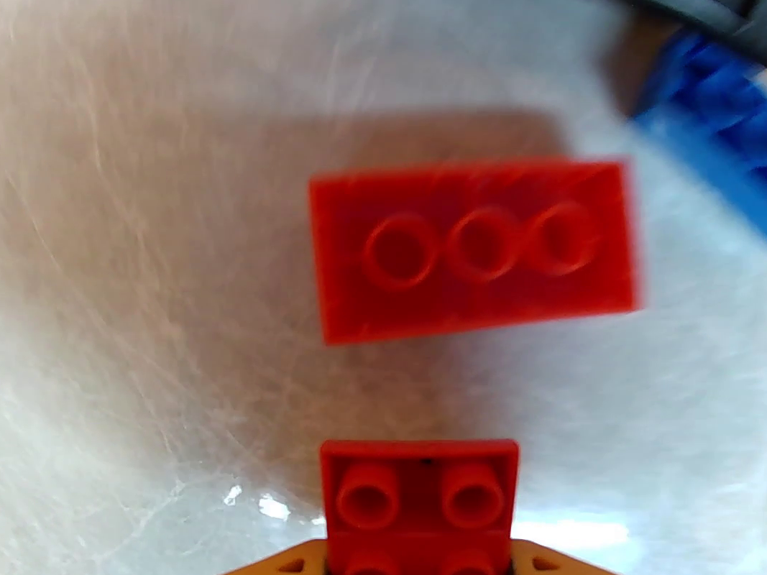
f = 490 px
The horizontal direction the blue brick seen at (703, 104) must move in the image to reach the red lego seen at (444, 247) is left.
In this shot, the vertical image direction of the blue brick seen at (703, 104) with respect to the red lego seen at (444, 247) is up.
